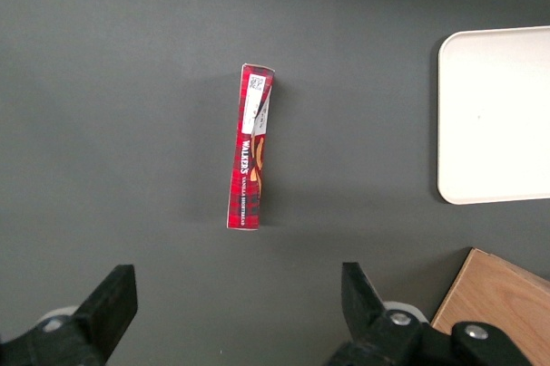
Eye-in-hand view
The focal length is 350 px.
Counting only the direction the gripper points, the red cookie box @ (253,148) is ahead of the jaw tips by 11.4 in.
